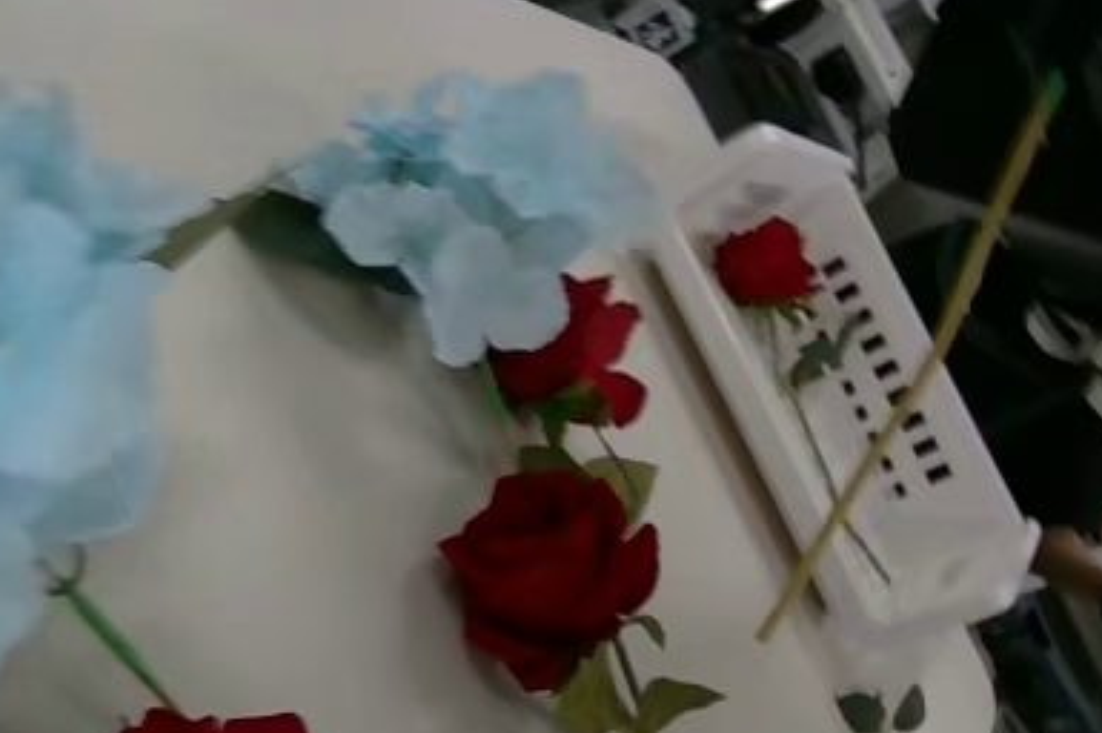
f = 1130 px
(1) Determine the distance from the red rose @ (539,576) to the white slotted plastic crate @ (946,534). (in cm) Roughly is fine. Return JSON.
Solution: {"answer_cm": 65}
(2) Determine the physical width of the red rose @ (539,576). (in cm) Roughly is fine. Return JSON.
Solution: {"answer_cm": 8}
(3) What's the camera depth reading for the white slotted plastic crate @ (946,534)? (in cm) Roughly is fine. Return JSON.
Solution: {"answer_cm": 96}
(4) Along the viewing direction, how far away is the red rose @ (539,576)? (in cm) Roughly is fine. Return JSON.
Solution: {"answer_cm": 44}
